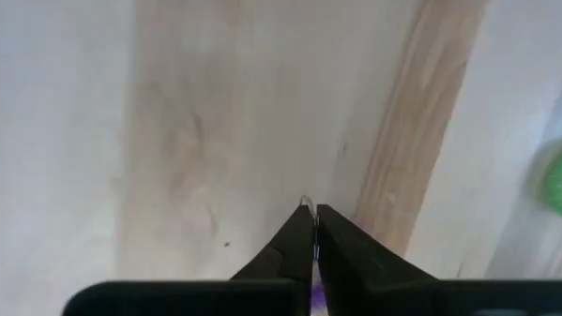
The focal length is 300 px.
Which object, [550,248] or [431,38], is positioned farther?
[550,248]

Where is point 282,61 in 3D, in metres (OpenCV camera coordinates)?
(0.001, -0.037, 0.118)

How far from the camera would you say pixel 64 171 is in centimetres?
12.3

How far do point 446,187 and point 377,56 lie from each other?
6.5 centimetres

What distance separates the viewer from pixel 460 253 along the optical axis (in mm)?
140

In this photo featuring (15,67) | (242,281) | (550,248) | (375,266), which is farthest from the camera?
(550,248)

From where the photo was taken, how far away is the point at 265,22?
0.375 feet

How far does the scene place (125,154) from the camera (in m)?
0.123

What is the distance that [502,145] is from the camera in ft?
0.424

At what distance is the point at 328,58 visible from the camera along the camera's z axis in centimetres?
11.8

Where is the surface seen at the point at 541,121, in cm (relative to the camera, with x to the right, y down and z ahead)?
(11.3, -1.6, 12.8)

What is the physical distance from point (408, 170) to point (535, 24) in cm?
7.5

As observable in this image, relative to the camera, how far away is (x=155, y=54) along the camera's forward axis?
0.379 feet

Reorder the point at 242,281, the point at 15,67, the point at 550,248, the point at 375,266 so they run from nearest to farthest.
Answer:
the point at 242,281, the point at 375,266, the point at 15,67, the point at 550,248

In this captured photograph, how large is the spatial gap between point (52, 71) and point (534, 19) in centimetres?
18.8

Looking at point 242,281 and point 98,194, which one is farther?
point 98,194

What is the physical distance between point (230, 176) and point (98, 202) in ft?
0.183

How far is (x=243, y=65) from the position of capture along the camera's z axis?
117mm

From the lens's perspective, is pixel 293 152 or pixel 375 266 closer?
pixel 375 266

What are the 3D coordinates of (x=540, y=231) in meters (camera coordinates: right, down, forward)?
(0.124, 0.035, 0.139)

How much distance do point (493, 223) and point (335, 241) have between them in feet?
0.346

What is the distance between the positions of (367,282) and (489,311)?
0.079ft

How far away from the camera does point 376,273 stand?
0.195 ft
